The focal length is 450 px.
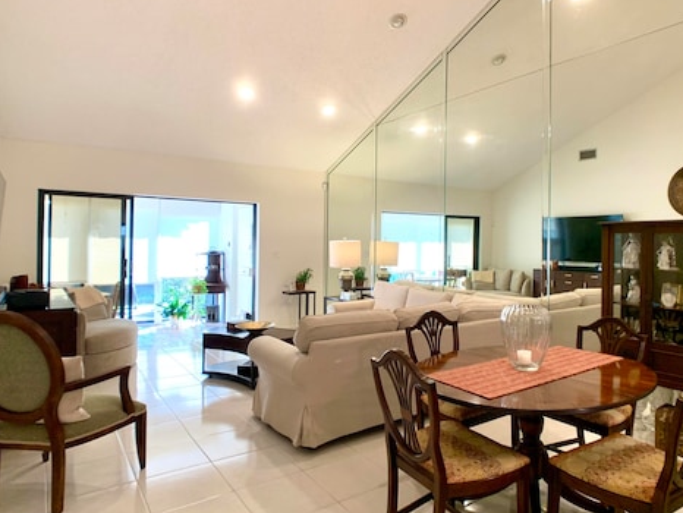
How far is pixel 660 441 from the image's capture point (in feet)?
9.01

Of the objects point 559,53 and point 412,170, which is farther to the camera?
point 412,170

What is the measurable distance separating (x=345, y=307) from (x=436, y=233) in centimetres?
189

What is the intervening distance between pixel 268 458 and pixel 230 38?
3748mm

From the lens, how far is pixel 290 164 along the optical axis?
7.27m

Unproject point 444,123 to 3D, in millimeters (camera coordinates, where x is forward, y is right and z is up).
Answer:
(5728, 1345, 1715)

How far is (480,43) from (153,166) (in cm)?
452

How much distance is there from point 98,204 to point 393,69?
4202 millimetres

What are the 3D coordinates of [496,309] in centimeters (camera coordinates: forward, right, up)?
(371, 129, -44)

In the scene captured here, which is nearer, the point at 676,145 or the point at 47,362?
the point at 47,362

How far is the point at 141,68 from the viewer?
4693mm

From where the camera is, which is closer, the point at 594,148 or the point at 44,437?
the point at 44,437

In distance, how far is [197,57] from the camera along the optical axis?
15.2ft

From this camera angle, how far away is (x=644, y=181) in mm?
5020

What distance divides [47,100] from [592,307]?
616cm

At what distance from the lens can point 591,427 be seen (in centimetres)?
239

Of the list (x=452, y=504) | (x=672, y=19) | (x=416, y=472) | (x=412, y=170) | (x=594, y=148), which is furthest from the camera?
(x=412, y=170)

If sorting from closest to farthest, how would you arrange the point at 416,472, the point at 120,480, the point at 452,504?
the point at 416,472
the point at 452,504
the point at 120,480

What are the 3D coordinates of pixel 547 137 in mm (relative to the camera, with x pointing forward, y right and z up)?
(4834, 2285, 1324)

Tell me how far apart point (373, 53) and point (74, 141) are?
385 centimetres

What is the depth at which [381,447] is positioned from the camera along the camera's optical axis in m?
3.06

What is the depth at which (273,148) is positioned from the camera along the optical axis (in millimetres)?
6683

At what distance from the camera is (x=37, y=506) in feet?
8.10
